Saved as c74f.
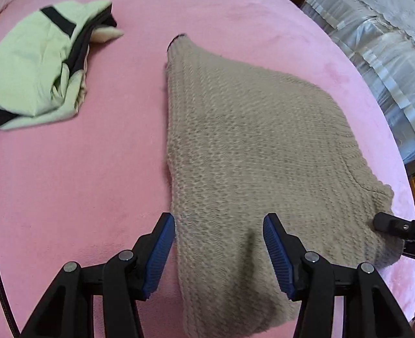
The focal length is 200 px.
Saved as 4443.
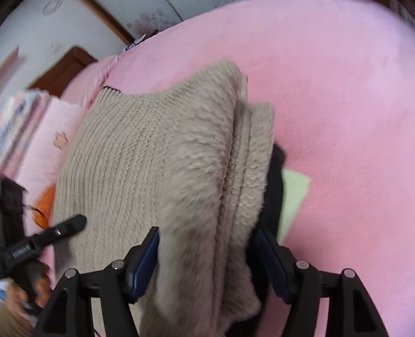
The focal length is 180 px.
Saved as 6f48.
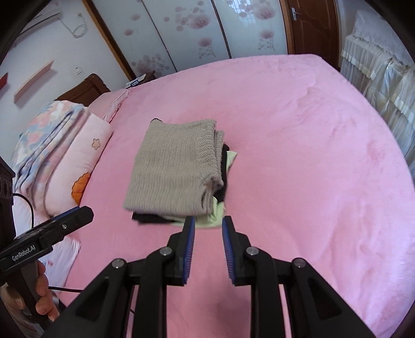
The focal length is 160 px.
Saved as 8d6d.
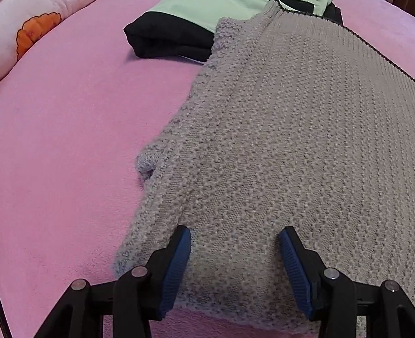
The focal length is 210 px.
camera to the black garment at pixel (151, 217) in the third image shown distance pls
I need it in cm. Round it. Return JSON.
{"value_cm": 40}
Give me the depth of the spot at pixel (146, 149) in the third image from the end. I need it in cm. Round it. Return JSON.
{"value_cm": 16}
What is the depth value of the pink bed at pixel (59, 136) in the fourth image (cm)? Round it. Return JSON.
{"value_cm": 17}
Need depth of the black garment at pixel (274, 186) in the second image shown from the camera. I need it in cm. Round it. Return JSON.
{"value_cm": 14}
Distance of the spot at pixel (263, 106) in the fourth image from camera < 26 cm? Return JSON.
{"value": true}
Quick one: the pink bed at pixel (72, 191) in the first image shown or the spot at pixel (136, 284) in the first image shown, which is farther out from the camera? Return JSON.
{"value": "pink bed at pixel (72, 191) in the first image shown"}
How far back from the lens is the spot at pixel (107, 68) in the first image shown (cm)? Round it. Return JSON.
{"value_cm": 23}
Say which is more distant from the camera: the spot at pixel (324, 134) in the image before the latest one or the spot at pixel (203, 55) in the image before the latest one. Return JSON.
{"value": "spot at pixel (203, 55) in the image before the latest one"}
